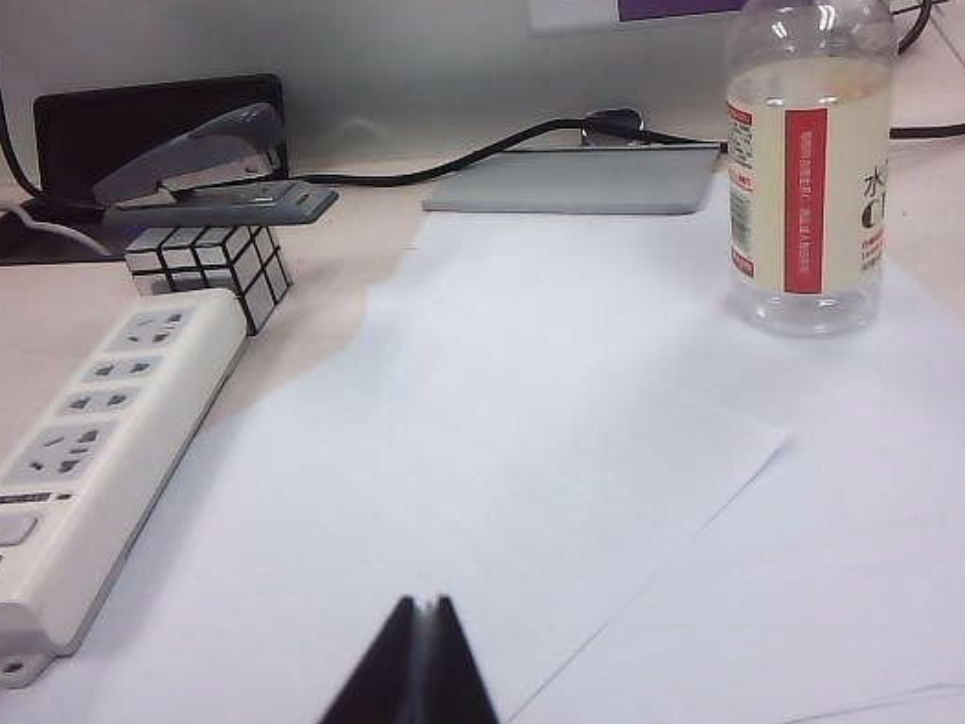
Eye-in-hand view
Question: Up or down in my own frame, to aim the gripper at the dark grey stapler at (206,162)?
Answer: down

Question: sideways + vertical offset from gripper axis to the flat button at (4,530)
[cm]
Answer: left: 16.9 centimeters / down: 14.7 centimeters

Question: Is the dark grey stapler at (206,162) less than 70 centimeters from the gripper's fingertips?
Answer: yes

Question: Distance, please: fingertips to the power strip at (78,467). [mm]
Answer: 272 millimeters

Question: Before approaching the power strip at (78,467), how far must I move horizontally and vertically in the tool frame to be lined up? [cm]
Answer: left: 15.5 centimeters / down: 14.5 centimeters

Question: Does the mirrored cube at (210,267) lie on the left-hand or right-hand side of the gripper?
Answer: left

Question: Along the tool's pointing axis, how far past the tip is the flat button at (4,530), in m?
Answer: 0.141 meters

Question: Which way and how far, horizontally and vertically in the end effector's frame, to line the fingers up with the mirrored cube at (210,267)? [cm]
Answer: left: 14.8 centimeters / down: 13.8 centimeters

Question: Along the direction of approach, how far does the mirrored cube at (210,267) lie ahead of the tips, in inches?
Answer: 12.1 inches

